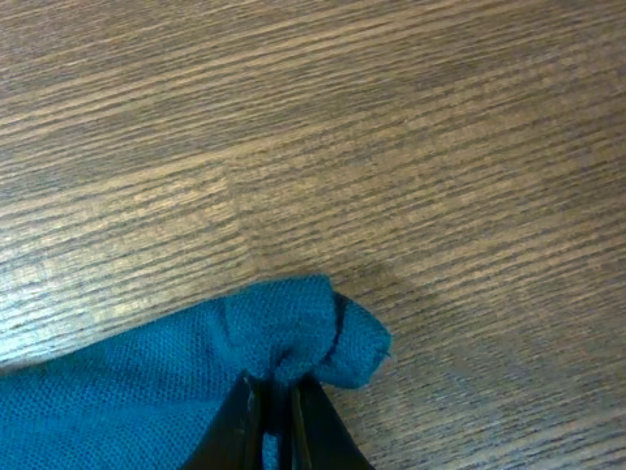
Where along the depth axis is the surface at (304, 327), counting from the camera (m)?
0.099 m
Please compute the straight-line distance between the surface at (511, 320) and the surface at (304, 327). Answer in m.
0.051 m
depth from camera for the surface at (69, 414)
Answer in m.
0.097 m
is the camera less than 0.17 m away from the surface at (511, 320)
Yes
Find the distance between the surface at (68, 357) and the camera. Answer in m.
0.100 m
